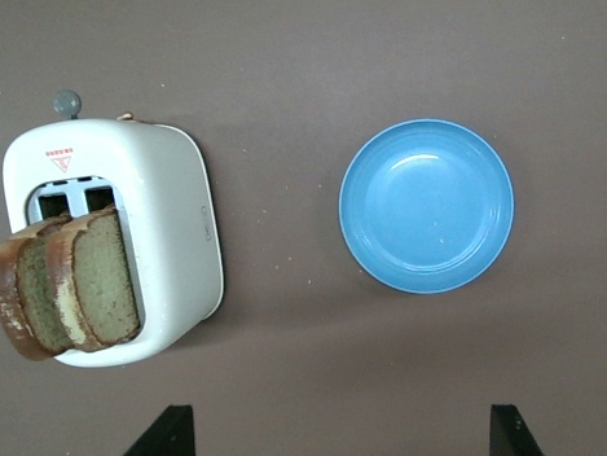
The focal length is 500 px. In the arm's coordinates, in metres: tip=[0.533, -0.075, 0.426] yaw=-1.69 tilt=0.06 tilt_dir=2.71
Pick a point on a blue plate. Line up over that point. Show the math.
Blue plate: at (427, 204)
Spot straight below the gripper: (373, 226)
Gap right in the image ~ 0.063 m
Gap up in the image ~ 0.025 m
Image right, in the arm's axes = (cos(yaw), sin(yaw)) = (cos(-1.69), sin(-1.69)) = (-0.119, -0.993)
Image up, in the arm's axes = (-sin(yaw), cos(yaw)) = (0.993, -0.119)
Move = gap right * image right + gap up * image up = 0.063 * (-0.119, -0.993) + 0.025 * (0.993, -0.119) = (0.017, -0.066) m
New position = tip + move = (0.533, -0.075) + (0.017, -0.066) = (0.550, -0.141) m
Length of the move = sqrt(0.017**2 + (-0.066)**2) = 0.068 m
Lined up already (within 0.02 m)? 0.068 >= 0.02, so no
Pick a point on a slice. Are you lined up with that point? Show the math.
Slice: at (22, 292)
Spot straight below the gripper: (373, 226)
Gap right in the image ~ -0.257 m
Gap up in the image ~ -0.012 m
Image right, in the arm's axes = (cos(yaw), sin(yaw)) = (cos(-1.69), sin(-1.69)) = (-0.119, -0.993)
Image up, in the arm's axes = (-sin(yaw), cos(yaw)) = (0.993, -0.119)
Move = gap right * image right + gap up * image up = -0.257 * (-0.119, -0.993) + (-0.012) * (0.993, -0.119) = (0.019, 0.257) m
New position = tip + move = (0.533, -0.075) + (0.019, 0.257) = (0.552, 0.182) m
Length of the move = sqrt(0.019**2 + 0.257**2) = 0.258 m
Lined up (within 0.02 m)? 0.258 >= 0.02, so no
